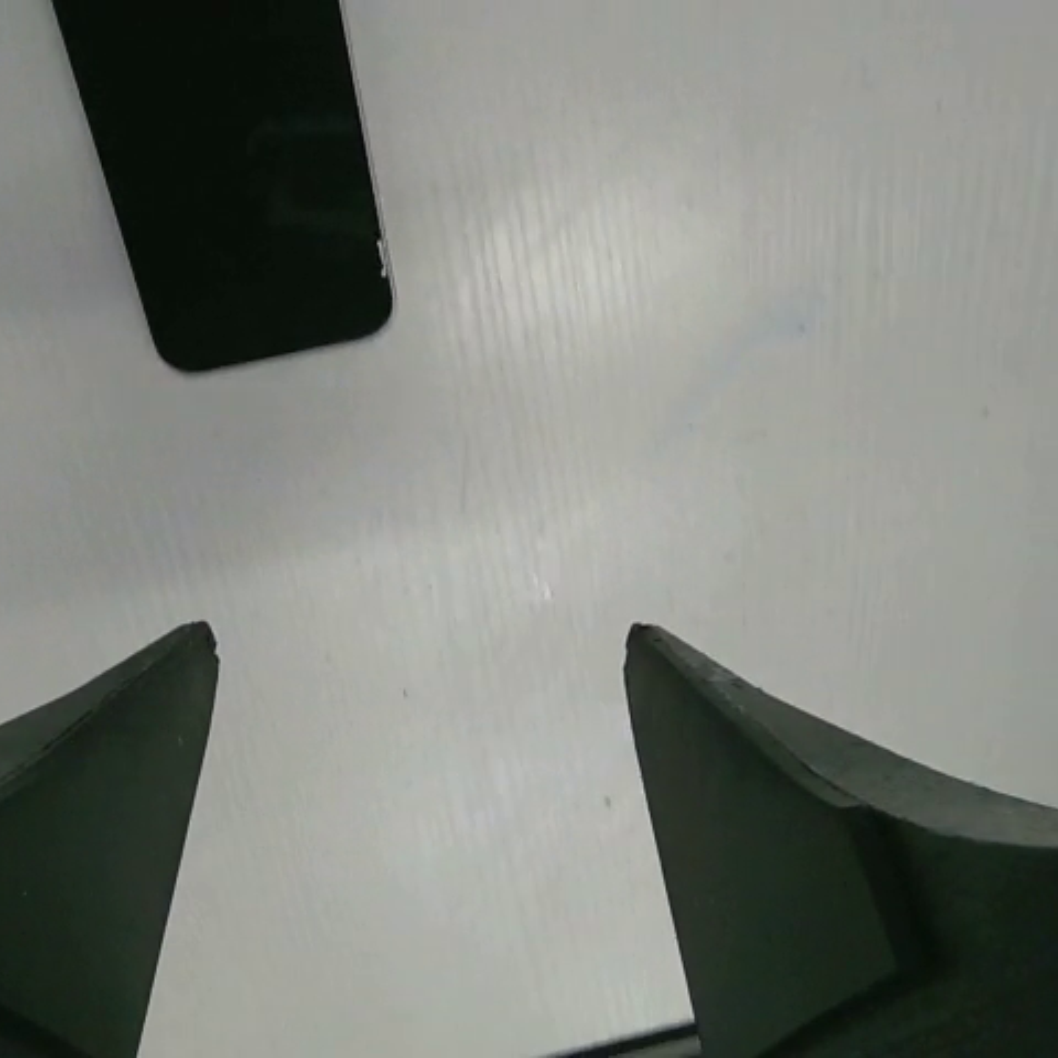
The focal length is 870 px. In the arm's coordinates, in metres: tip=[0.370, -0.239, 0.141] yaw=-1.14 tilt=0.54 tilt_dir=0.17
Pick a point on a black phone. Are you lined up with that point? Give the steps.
Black phone: at (219, 104)
Going straight down, the gripper lands at: (362, 455)
Gap right in the image: about -0.034 m
Gap up in the image: about 0.095 m
Image right, in the arm's axes = (cos(yaw), sin(yaw)) = (cos(-1.14), sin(-1.14)) = (0.418, -0.909)
Image up, in the arm's axes = (-sin(yaw), cos(yaw)) = (0.909, 0.418)
Move = gap right * image right + gap up * image up = -0.034 * (0.418, -0.909) + 0.095 * (0.909, 0.418) = (0.072, 0.071) m
Target = tip + move = (0.370, -0.239) + (0.072, 0.071) = (0.442, -0.168) m
Distance to move = sqrt(0.072^2 + 0.071^2) = 0.101 m
Lined up (within 0.02 m)? 0.101 >= 0.02, so no
